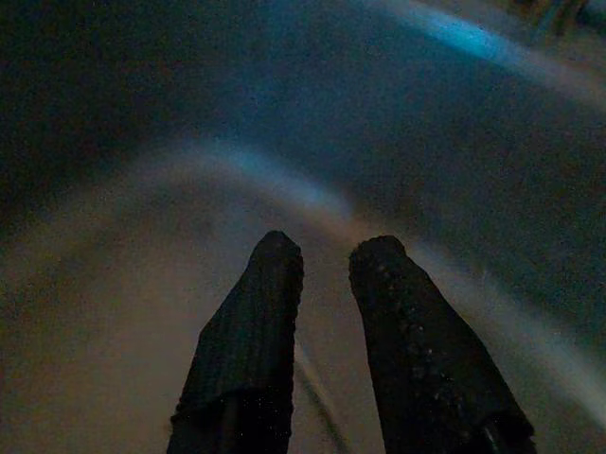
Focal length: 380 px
From the camera's viewpoint, is the spot at pixel (x=535, y=32) closer in than the spot at pixel (x=383, y=271)?

no

From the camera's viewpoint, is the spot at pixel (x=354, y=284) closer in than the spot at pixel (x=449, y=441)?

no

From the camera's viewpoint, is the spot at pixel (x=488, y=156) closer in than the spot at pixel (x=272, y=101)?

yes

